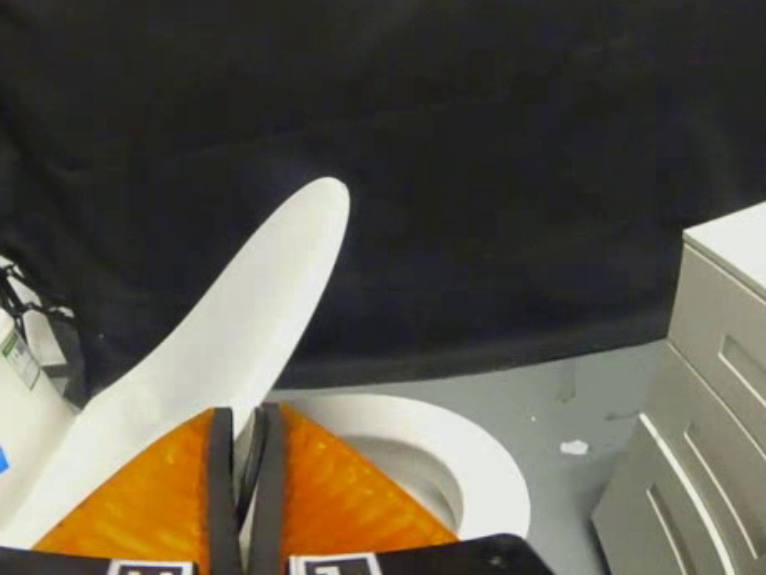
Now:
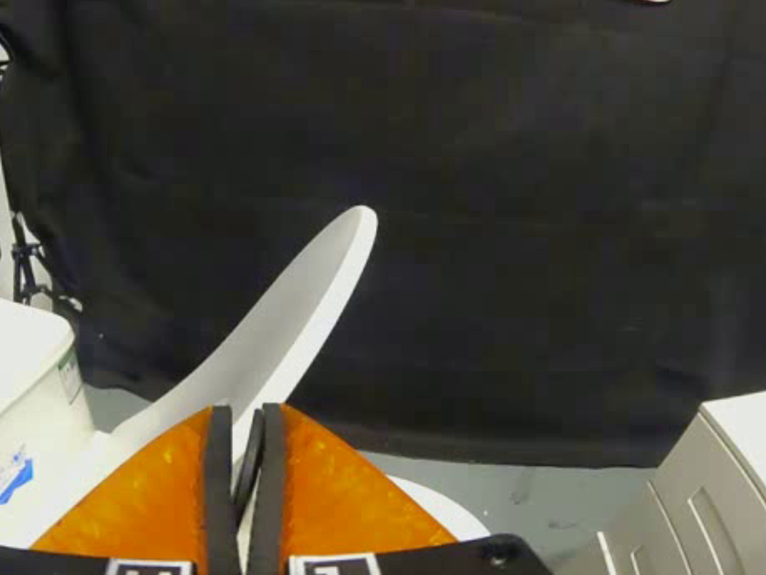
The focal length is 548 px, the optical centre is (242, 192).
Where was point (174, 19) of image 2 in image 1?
[54, 13]
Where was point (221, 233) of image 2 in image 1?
[173, 201]
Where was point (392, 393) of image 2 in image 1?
[403, 316]
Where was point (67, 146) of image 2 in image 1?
[9, 161]
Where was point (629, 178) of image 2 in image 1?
[550, 36]
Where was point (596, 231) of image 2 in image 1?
[537, 98]
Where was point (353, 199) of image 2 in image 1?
[279, 132]
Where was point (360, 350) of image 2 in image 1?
[350, 279]
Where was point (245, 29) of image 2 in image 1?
[119, 2]
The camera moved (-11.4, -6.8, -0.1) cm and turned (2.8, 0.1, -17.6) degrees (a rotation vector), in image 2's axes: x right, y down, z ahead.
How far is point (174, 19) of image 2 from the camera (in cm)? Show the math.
Match in image 1: (54, 13)
Lens distortion: too large to triangulate
Estimated depth ≈ 104.8 cm
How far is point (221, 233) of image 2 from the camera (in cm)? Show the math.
Match in image 1: (173, 201)
Lens distortion: small
Corrected for the turn = (173, 201) rotated by (-2.8, -0.1, 17.6) degrees = (168, 206)
Parallax in x = 168 - 221 = -53 px
Pixels from centre = 168 - 242 = -74 px
Depth = (focal length * move right - pixels from centre * move ahead) / parallax = (548 * (-11.4) - (-74) * (-0.1)) / (-53) = (-6247.2 - 7.4) / (-53) = -6254.6 / (-53) = 118.0 cm
